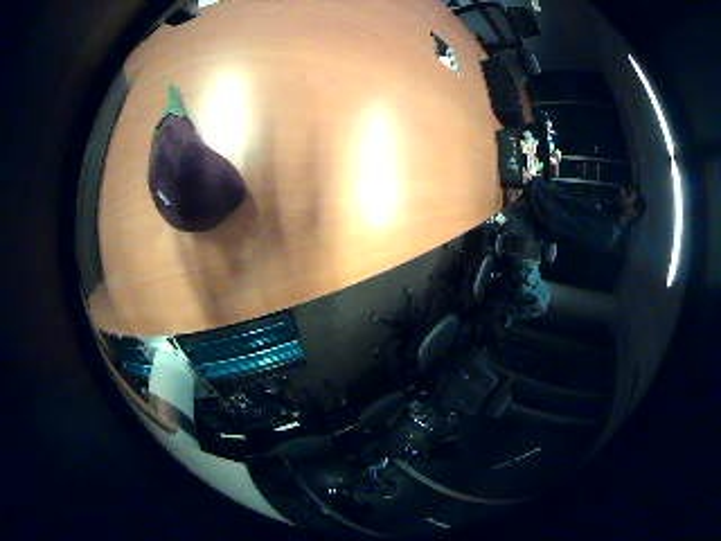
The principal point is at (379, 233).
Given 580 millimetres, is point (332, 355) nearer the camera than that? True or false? false
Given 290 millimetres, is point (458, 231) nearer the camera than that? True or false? false
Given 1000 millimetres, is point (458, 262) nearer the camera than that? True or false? false
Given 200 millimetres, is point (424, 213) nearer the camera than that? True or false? false
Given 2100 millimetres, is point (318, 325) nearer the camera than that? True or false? true
